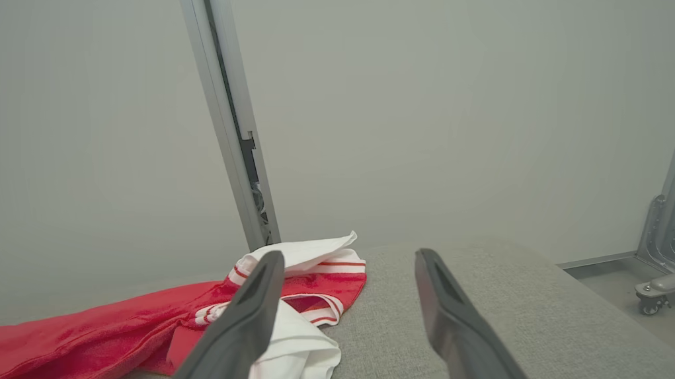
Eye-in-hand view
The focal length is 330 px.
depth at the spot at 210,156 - 61cm
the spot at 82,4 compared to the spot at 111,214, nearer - the spot at 82,4
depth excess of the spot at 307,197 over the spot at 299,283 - 33cm
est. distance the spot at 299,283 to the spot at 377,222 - 38cm
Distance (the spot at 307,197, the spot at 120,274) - 41cm
